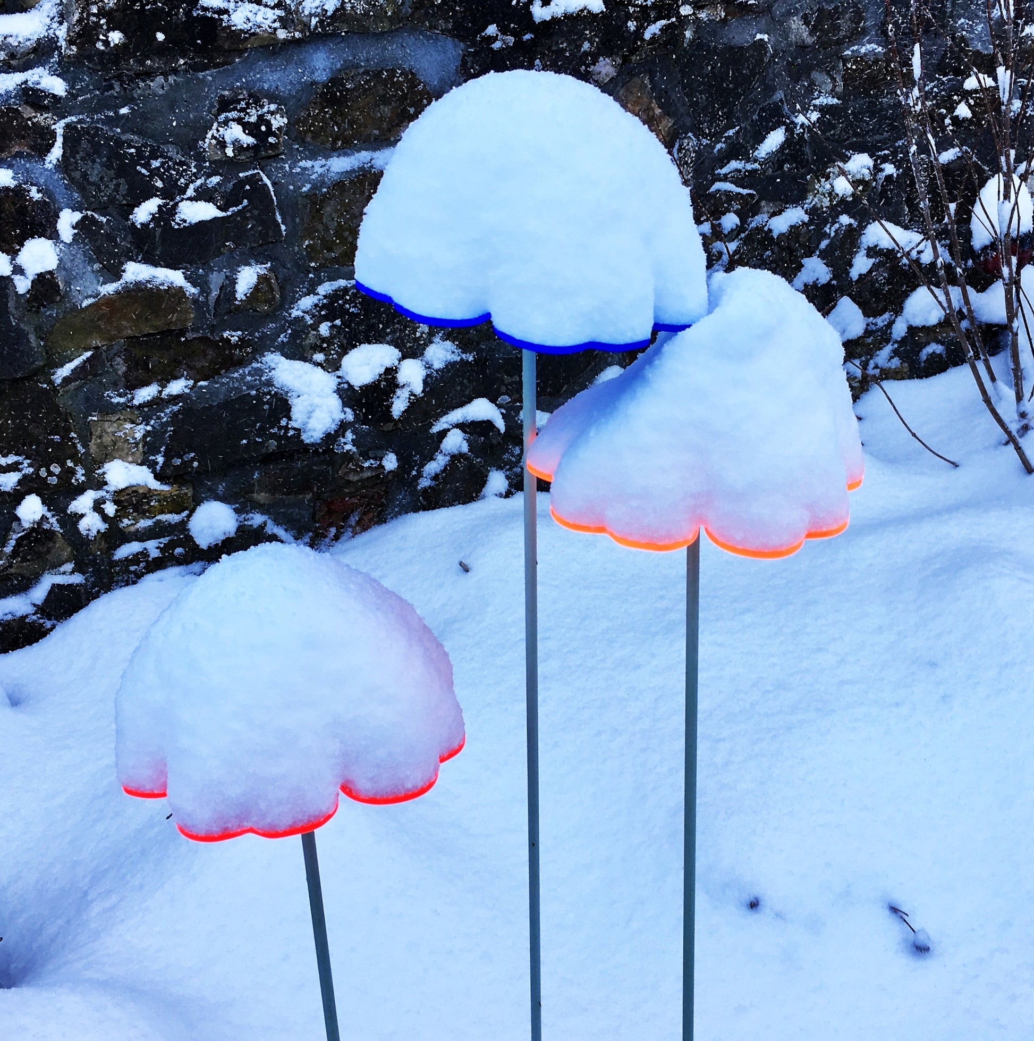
Q1. Tell me how far into the scene the dark stone @ [221, 428] sits, measured from the camera.
[A] 0.8 meters [B] 0.3 meters [C] 1.3 meters [D] 0.5 meters
A1. C

